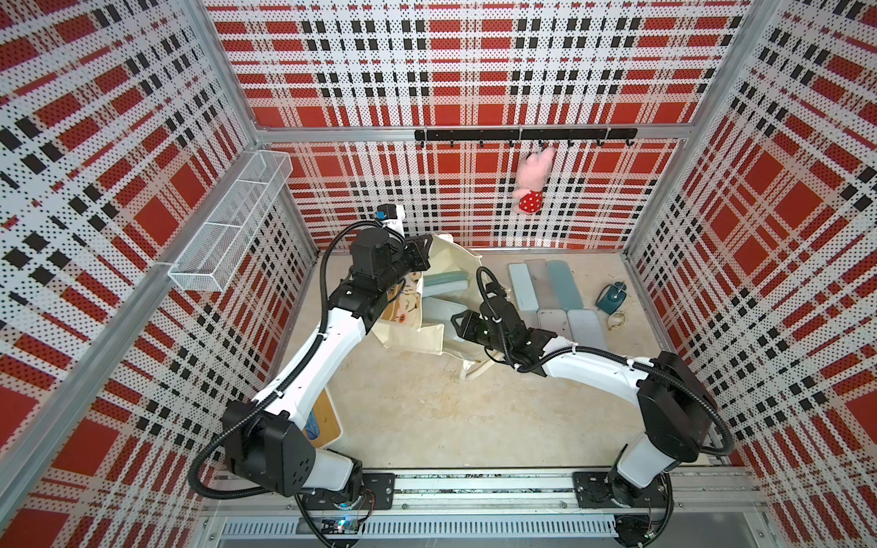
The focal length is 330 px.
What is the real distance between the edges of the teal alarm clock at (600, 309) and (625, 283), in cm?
10.5
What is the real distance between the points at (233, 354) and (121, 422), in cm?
28.4
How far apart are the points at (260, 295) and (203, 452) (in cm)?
66.2
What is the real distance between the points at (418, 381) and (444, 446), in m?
0.18
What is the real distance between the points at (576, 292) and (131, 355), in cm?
109.5
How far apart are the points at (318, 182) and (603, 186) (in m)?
0.91
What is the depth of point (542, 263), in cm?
118.7
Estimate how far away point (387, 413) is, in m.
0.87
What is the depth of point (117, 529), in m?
0.55
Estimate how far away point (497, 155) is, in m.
0.99
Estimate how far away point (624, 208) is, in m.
1.15
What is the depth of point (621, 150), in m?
0.98
